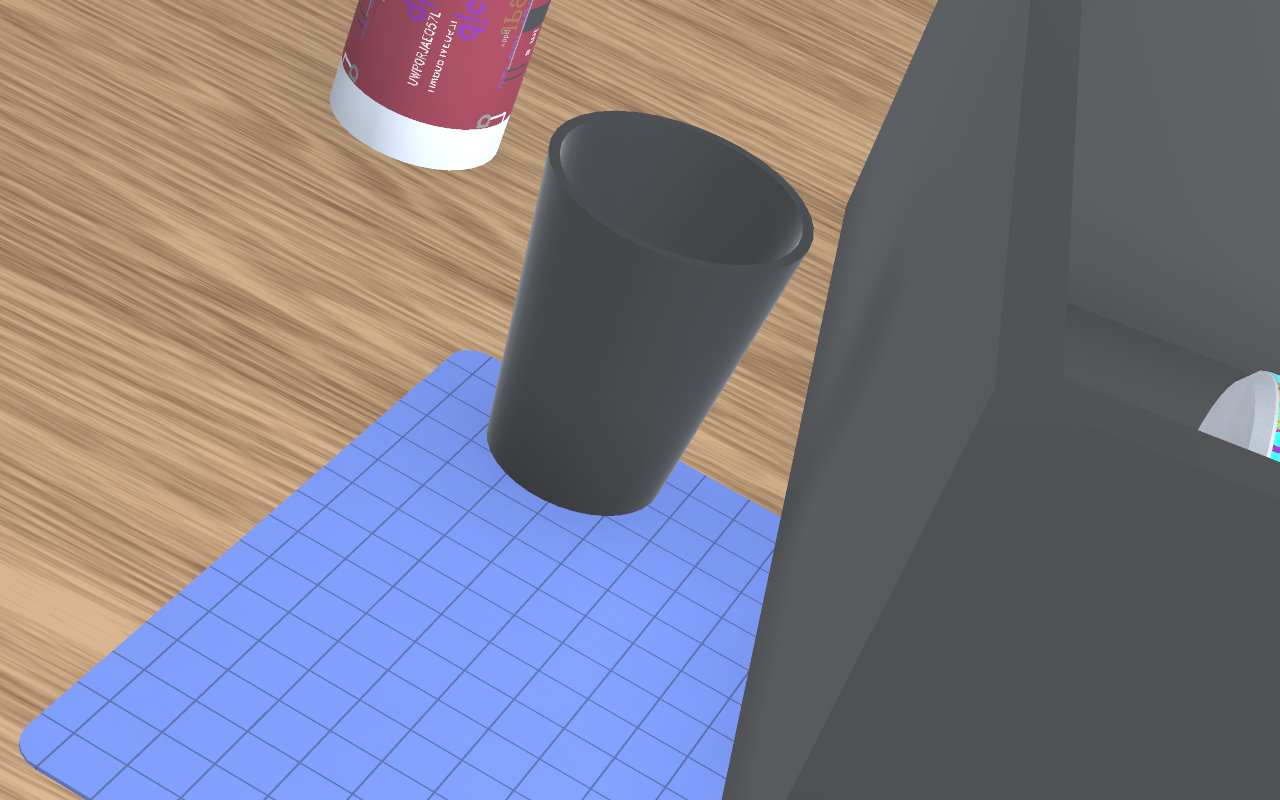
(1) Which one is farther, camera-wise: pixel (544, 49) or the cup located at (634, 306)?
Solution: pixel (544, 49)
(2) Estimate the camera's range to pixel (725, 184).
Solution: approx. 68.9 centimeters
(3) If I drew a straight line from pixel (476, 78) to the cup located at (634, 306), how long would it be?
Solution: approx. 17.2 centimeters
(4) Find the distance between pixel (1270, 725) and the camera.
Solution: approx. 49.0 centimeters
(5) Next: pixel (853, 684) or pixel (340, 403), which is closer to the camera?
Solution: pixel (853, 684)
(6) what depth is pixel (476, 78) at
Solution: approx. 78.8 centimeters
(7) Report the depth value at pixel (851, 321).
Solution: approx. 72.6 centimeters
